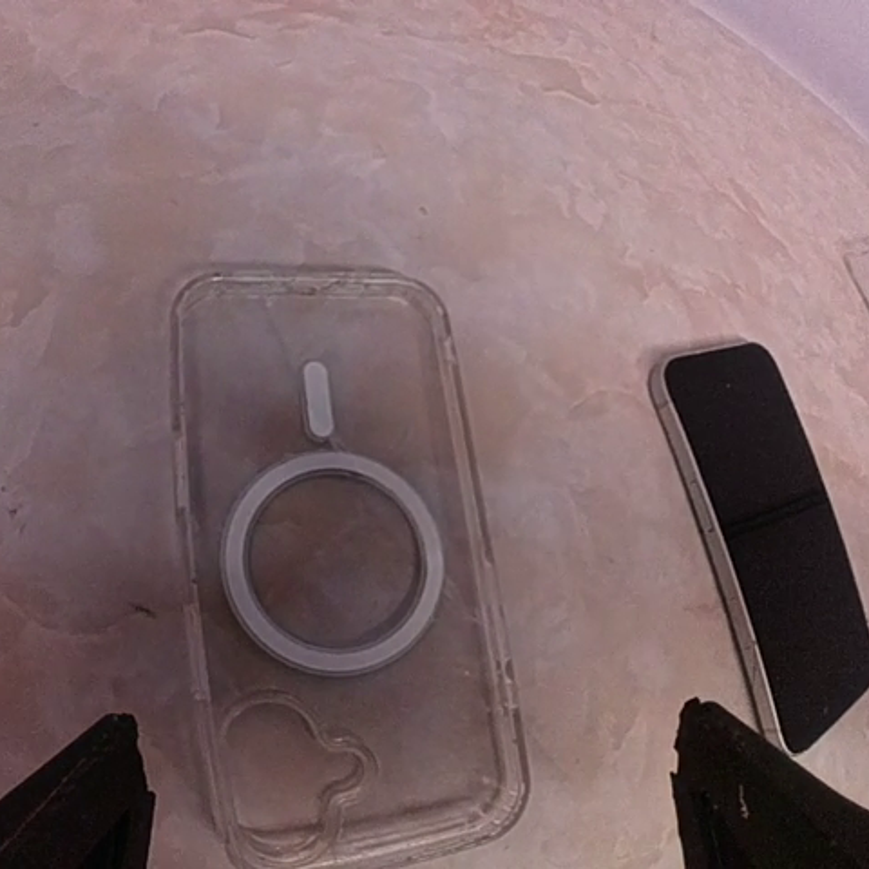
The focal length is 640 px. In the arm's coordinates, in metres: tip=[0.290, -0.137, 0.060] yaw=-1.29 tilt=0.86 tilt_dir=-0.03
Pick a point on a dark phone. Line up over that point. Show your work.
Dark phone: at (728, 397)
Spot straight below the gripper: (334, 721)
Error right in the picture ≈ 0.137 m
Error up in the picture ≈ 0.097 m
Picture right, in the arm's axes = (cos(yaw), sin(yaw)) = (cos(-1.29), sin(-1.29)) = (0.277, -0.961)
Picture up, in the arm's axes = (-sin(yaw), cos(yaw)) = (0.961, 0.277)
Move = error right * picture right + error up * picture up = 0.137 * (0.277, -0.961) + 0.097 * (0.961, 0.277) = (0.131, -0.105) m
Target = tip + move = (0.290, -0.137) + (0.131, -0.105) = (0.421, -0.242) m
Distance to move = sqrt(0.131^2 + (-0.105)^2) = 0.168 m
Lined up already (within 0.02 m)? 0.168 >= 0.02, so no
